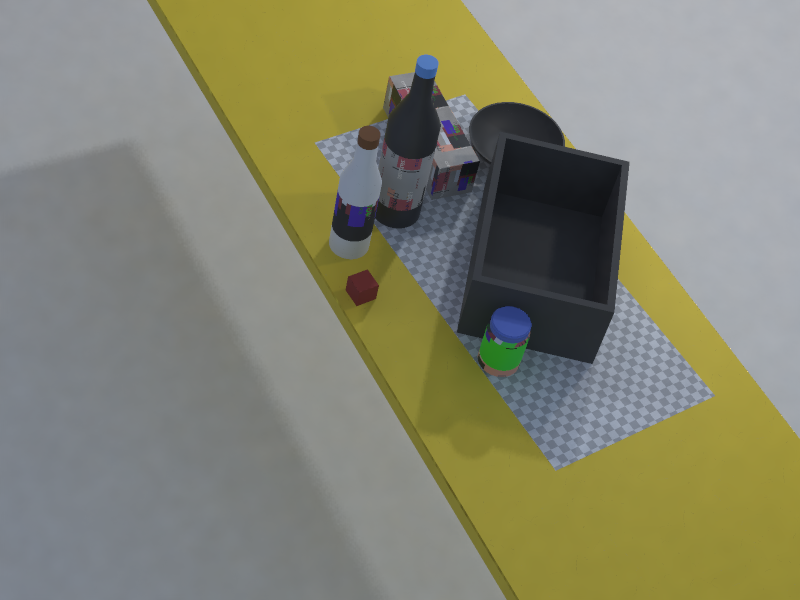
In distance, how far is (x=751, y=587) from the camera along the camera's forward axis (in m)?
1.892

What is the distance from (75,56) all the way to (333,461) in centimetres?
115.6

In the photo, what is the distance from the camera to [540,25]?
3.491 metres

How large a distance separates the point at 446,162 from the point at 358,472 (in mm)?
691

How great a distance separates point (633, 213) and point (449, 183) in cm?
101.5

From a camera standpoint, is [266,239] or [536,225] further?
[266,239]

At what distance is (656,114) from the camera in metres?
3.353

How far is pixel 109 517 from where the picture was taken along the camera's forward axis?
98.25 inches

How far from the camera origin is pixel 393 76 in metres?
2.297

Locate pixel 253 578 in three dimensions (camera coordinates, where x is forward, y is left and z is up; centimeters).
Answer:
(246.4, 24.8, -47.2)

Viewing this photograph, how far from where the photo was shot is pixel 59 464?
2.546 meters

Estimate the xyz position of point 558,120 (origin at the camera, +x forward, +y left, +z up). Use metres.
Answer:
(3.291, -0.359, 0.406)

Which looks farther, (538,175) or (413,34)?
(413,34)

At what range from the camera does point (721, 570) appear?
190.1 cm

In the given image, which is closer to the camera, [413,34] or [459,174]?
[459,174]

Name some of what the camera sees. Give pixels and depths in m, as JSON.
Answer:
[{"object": "block", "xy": [362, 287], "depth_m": 2.067}, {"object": "bottle", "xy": [357, 198], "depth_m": 2.038}]

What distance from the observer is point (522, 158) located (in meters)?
2.201

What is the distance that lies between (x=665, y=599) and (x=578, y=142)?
1577 millimetres
